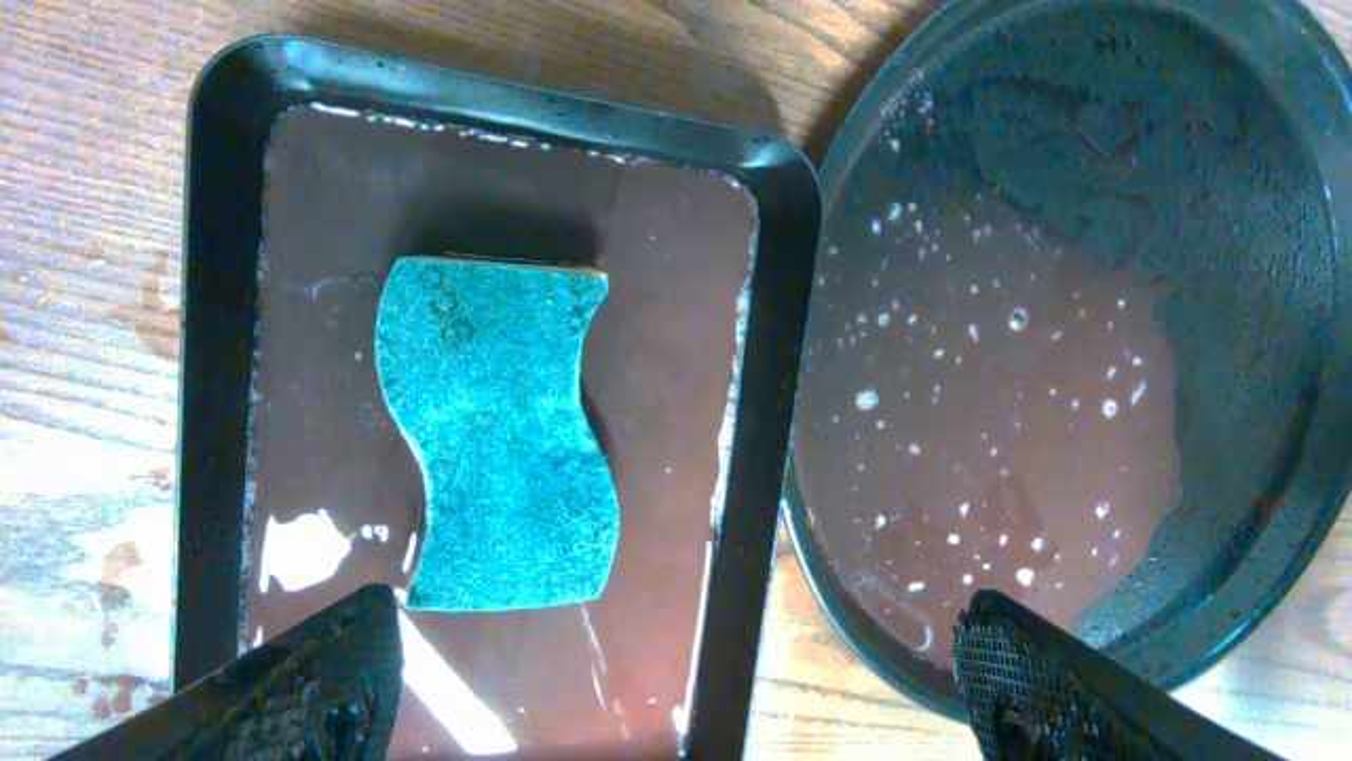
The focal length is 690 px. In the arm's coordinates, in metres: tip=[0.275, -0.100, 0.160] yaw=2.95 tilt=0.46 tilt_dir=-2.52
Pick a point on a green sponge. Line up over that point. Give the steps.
Green sponge: pixel (480, 324)
Where the gripper would land: (539, 429)
Gap right in the picture ≈ -0.018 m
Gap up in the picture ≈ 0.035 m
Picture right, in the arm's axes = (cos(yaw), sin(yaw)) = (cos(2.95), sin(2.95)) = (-0.982, 0.190)
Picture up, in the arm's axes = (-sin(yaw), cos(yaw)) = (-0.190, -0.982)
Move = gap right × picture right + gap up × picture up = -0.018 × (-0.982, 0.190) + 0.035 × (-0.190, -0.982) = (0.011, -0.038) m
Goal = tip + move = (0.275, -0.100) + (0.011, -0.038) = (0.286, -0.138) m
Length of the move = √(0.011² + (-0.038)²) = 0.040 m
Lined up before moving (within 0.02 m)? 0.040 ≥ 0.02, so no
